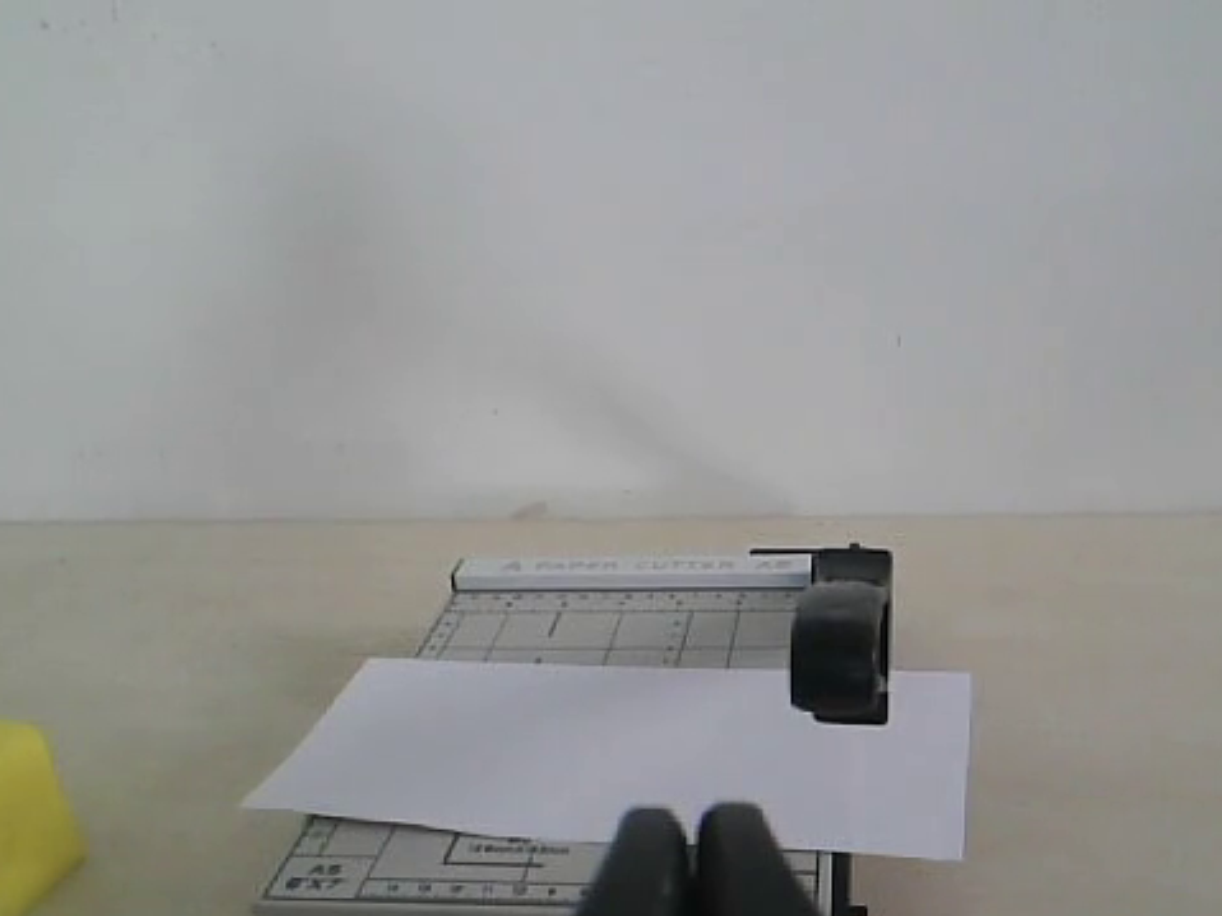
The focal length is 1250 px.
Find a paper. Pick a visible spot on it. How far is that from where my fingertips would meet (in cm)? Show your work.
Where the fingertips would meet: at (692, 892), depth: about 12.0 cm
Paper: at (501, 751), depth: about 45.3 cm
Forward = object depth - fingertip depth = 45.3 - 12.0 = 33.3 cm
Right of the fingertips: about -7.0 cm
Down from the fingertips: about 3.8 cm
Straight-line distance = sqrt(forward^2 + right^2 + down^2) = sqrt(33.3^2 + (-7.0)^2 + 3.8^2) = 34.2 cm
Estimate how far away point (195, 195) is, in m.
0.678
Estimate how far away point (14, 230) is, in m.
0.703
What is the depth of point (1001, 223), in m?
0.622
